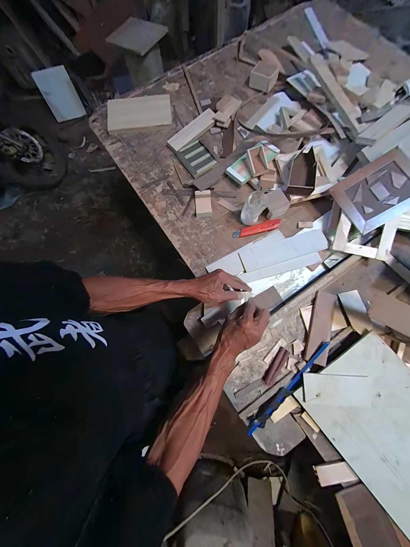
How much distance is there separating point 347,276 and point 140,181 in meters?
0.716

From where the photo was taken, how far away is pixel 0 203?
1228 mm

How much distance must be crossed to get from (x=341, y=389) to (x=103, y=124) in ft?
3.683

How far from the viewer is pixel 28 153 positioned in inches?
47.30

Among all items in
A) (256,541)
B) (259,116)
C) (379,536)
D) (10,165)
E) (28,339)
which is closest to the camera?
(28,339)

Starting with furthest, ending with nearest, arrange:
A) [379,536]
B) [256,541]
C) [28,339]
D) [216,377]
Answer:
[256,541] > [379,536] > [216,377] > [28,339]

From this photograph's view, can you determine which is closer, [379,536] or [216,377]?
[216,377]

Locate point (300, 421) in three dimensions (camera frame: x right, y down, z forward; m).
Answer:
(0.241, 0.370, 0.448)

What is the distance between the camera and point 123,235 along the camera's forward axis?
1.455m

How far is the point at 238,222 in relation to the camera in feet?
1.907

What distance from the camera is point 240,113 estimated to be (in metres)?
0.663

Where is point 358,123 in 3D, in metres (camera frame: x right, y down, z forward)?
(0.479, -0.469, 0.558)

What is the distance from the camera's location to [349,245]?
20.12 inches

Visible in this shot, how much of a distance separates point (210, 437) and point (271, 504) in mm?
392

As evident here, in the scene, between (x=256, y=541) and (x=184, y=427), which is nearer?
(x=184, y=427)

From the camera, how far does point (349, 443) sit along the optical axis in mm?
414

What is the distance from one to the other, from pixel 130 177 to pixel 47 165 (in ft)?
4.216

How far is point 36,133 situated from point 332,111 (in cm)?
194.1

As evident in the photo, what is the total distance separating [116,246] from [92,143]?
0.884 meters

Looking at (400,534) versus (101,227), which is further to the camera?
(101,227)

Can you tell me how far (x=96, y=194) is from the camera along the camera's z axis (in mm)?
1524

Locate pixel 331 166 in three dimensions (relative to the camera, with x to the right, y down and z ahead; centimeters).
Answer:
(40.8, -34.4, 57.8)

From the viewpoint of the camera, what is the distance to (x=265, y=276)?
20.88 inches
